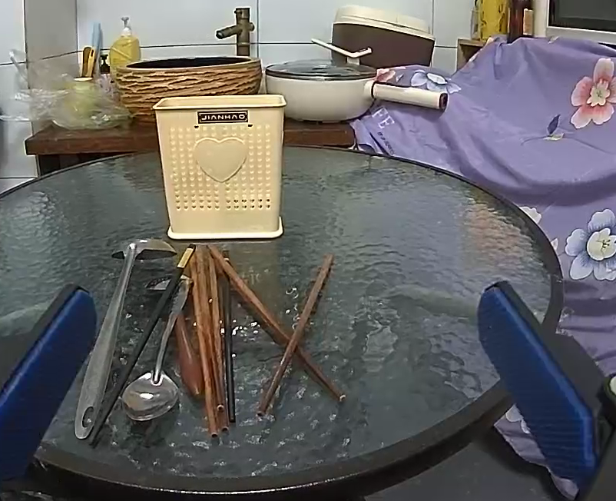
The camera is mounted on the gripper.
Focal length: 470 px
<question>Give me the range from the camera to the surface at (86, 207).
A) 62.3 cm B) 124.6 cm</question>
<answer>A)</answer>
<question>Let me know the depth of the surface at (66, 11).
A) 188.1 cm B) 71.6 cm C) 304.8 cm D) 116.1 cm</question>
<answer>D)</answer>
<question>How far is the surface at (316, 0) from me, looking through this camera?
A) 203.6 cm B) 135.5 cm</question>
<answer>B)</answer>
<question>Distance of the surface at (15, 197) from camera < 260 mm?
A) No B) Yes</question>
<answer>A)</answer>
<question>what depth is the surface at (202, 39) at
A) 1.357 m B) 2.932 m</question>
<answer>A)</answer>
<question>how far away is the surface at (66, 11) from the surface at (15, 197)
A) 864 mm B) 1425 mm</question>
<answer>A)</answer>
